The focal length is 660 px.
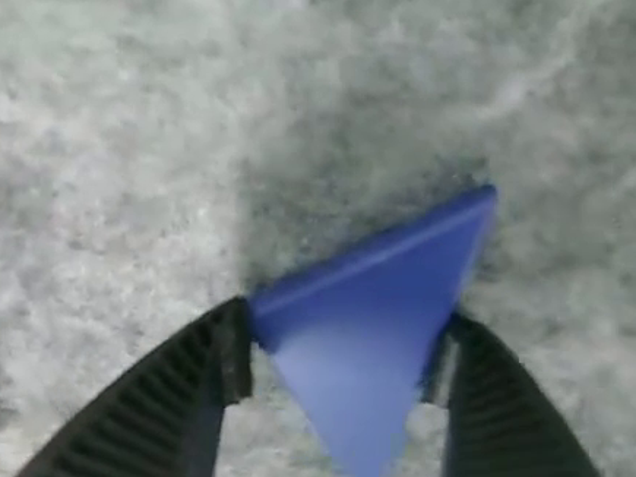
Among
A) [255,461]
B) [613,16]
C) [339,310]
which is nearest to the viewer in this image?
[613,16]

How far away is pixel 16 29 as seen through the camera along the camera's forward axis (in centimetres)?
9.8

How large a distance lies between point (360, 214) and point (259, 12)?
0.117ft

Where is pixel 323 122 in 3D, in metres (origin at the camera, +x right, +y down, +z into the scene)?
(0.001, -0.018, 0.103)

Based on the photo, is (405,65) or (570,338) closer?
(405,65)

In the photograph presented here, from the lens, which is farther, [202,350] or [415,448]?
[415,448]

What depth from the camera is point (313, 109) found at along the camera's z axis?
0.102 m

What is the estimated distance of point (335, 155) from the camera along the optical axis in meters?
0.105

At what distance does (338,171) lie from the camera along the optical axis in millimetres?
106

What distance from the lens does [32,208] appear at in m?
0.111

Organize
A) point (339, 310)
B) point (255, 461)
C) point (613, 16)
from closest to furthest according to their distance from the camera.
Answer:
point (613, 16) → point (339, 310) → point (255, 461)

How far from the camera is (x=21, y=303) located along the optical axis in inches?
4.74

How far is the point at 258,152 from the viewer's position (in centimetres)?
10.5

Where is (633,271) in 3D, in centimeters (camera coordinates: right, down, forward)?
(5.4, 0.6, 11.2)

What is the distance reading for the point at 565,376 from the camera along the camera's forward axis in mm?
123

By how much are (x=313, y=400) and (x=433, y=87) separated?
62 millimetres

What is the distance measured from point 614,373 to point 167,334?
0.083 m

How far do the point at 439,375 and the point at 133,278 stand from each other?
5.6 cm

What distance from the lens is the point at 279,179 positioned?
0.352 ft

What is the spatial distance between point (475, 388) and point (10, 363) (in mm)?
86

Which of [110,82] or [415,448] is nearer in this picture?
[110,82]

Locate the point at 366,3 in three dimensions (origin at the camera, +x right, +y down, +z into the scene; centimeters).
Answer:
(0.7, -3.4, 9.4)
